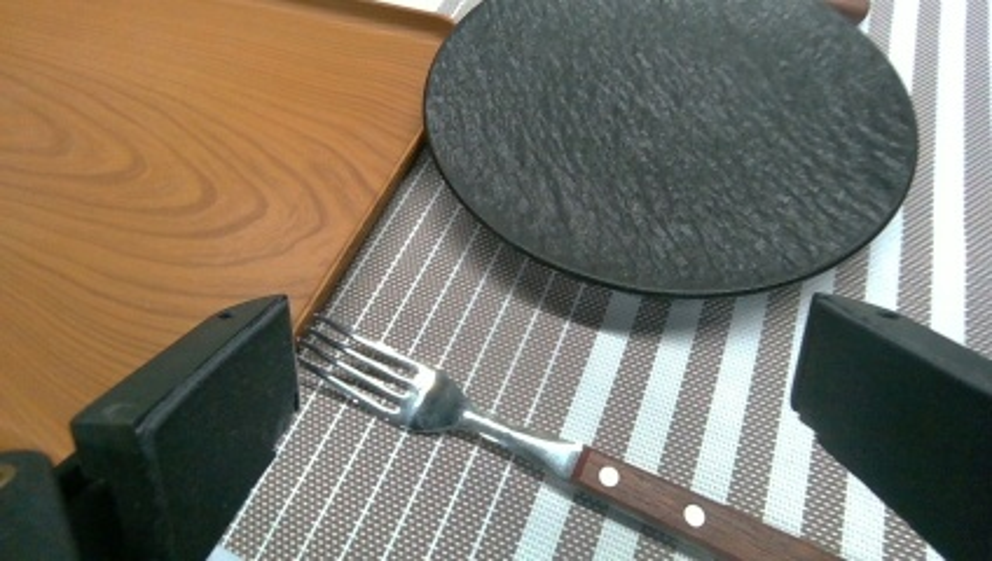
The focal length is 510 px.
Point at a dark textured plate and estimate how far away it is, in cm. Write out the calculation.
Location: (672, 136)
Opposite edges: (434, 148), (915, 148)
Size in the image = 915 - 434 = 481 px
Physical size ≈ 19.4 cm
Distance from the camera = focal length · physical size / size in the image = 510 · 19.4 / 481 = 20.6 cm
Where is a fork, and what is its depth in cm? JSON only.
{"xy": [394, 386], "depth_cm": 18.7}
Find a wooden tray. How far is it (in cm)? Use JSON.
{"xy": [211, 122], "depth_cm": 25.5}
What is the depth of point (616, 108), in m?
0.235
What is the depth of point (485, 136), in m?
0.221
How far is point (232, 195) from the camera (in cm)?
23.1
